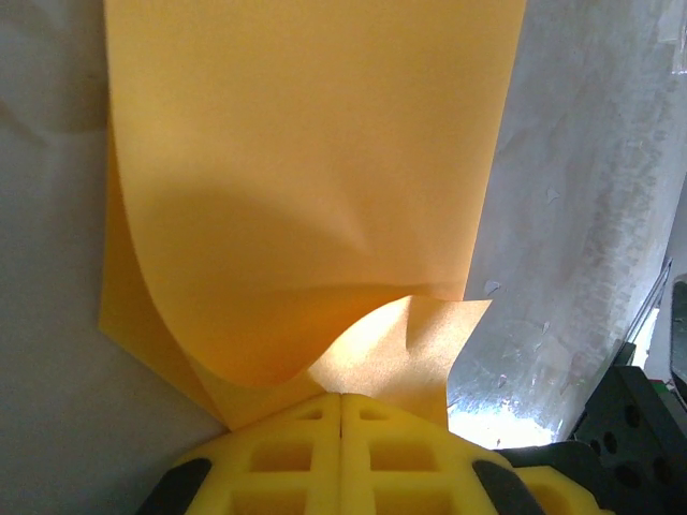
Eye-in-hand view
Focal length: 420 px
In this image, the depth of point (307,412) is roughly 8.2 centimeters.
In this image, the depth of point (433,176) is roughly 9.9 centimeters.
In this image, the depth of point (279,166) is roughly 6.7 centimeters.
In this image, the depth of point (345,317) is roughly 8.7 centimeters.
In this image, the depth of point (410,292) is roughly 10.3 centimeters.
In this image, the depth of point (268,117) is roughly 6.4 centimeters.
